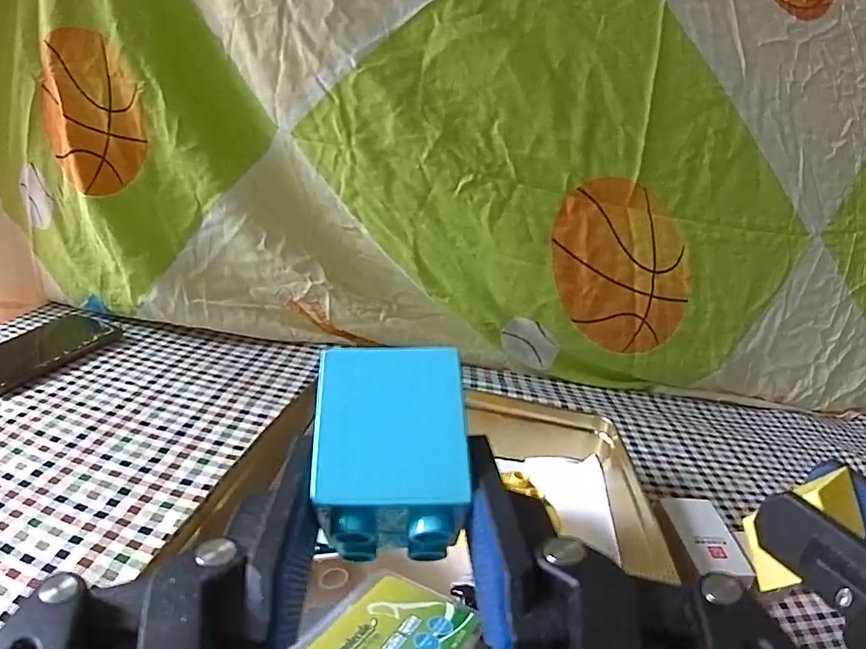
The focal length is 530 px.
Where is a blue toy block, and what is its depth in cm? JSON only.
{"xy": [387, 474], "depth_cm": 10.0}
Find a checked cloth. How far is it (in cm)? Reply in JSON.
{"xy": [50, 470], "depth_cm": 25.2}
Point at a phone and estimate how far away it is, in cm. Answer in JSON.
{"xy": [26, 356], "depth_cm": 36.2}
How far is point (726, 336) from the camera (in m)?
0.465
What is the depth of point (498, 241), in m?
0.446
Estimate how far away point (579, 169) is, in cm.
42.5
